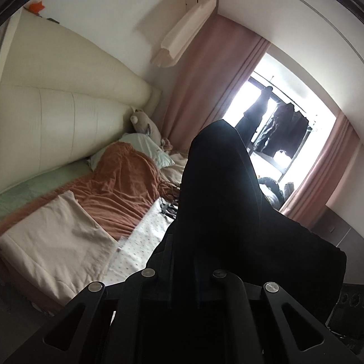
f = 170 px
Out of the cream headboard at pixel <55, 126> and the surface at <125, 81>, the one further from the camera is the surface at <125, 81>.
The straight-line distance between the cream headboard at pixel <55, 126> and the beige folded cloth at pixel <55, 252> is 48 cm.
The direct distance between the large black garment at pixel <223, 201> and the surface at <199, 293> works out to 5 cm.
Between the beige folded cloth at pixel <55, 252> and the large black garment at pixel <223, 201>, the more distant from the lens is the beige folded cloth.
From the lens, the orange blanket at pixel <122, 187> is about 91 cm away.
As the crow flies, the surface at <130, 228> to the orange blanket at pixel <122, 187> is 30 cm.
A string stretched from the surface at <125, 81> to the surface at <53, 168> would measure 70 cm.
